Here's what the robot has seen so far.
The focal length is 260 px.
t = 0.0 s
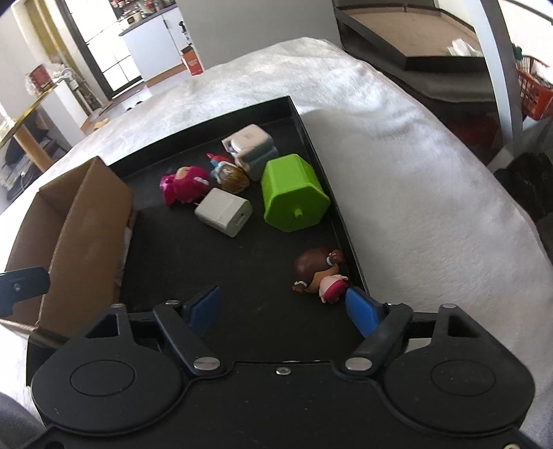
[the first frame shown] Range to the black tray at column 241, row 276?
21.2 centimeters
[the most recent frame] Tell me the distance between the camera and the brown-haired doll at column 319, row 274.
17.6 centimeters
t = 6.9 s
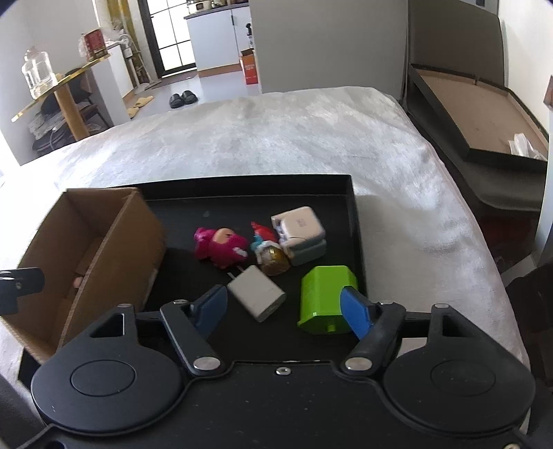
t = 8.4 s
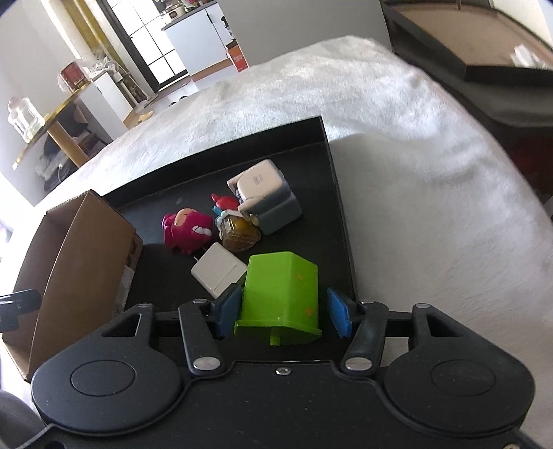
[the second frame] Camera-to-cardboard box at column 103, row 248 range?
18.5 centimeters
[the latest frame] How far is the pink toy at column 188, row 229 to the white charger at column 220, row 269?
5.0 centimeters
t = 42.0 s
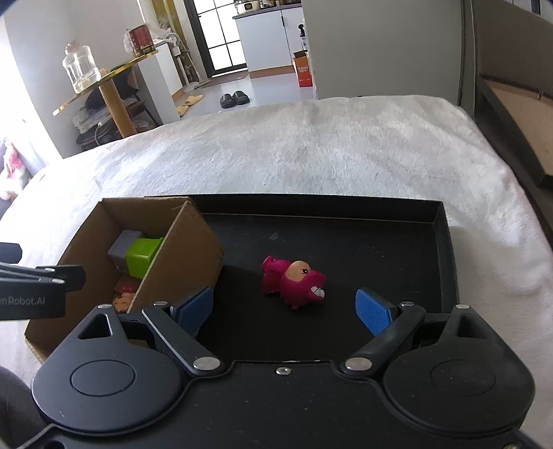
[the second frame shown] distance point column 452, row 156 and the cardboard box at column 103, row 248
54.9 centimeters
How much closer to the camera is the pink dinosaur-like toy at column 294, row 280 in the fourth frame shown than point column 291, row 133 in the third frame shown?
4.2 centimeters
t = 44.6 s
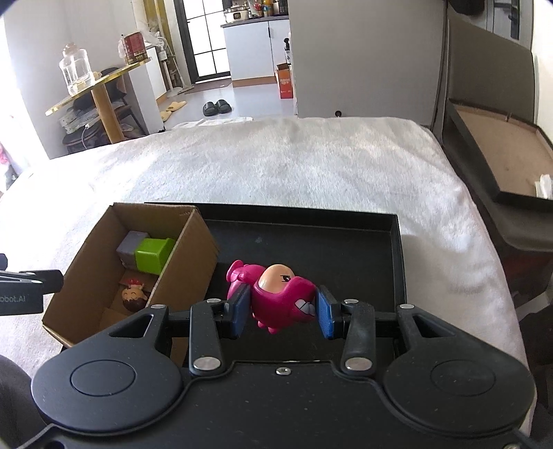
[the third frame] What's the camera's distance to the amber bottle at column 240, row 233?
20.3 centimeters
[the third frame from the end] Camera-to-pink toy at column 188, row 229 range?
21.3 centimeters
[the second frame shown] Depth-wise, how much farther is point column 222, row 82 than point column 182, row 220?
172.6 centimeters
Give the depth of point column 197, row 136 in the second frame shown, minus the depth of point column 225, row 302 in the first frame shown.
29.8 centimeters
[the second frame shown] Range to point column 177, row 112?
61.2 centimeters
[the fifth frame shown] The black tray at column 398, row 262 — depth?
28.5 centimeters
